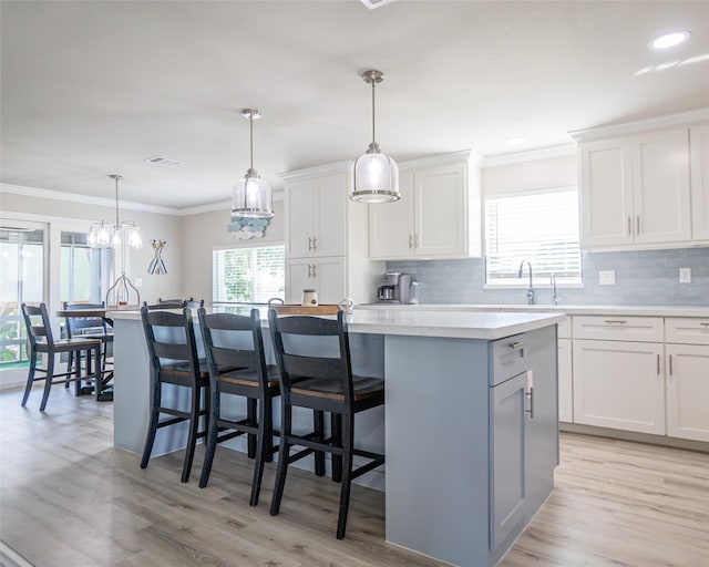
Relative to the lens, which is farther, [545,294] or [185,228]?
[185,228]

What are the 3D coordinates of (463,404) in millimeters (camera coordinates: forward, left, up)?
(1841, -414, -461)

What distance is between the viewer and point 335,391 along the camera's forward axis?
2135 mm

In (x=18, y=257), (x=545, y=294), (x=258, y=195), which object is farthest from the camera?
(x=18, y=257)

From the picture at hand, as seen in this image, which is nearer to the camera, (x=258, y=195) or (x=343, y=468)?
(x=343, y=468)

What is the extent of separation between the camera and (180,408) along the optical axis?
10.6 ft

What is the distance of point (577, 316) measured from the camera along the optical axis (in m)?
3.64

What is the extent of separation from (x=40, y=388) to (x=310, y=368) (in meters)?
4.71

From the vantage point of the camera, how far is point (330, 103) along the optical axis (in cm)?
332

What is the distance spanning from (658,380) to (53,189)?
6.58 m

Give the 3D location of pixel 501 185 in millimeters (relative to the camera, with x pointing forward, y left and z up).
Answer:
(4727, -1431, 956)

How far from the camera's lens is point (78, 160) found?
15.3ft

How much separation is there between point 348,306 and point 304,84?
55.6 inches

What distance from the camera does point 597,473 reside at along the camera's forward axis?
9.33 feet

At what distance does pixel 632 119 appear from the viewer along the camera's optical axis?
3607mm

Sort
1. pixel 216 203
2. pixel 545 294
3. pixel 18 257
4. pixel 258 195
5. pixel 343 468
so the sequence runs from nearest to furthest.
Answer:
pixel 343 468 < pixel 258 195 < pixel 545 294 < pixel 18 257 < pixel 216 203

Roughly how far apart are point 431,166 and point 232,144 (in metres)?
1.88

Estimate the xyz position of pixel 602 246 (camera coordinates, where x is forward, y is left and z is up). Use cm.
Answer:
(386, -197, 30)

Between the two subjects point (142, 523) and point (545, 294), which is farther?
point (545, 294)

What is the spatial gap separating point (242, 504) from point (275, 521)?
0.26 m

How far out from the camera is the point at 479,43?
8.32 ft

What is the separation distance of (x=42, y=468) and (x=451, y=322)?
2622mm

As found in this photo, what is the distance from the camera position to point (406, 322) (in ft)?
6.73
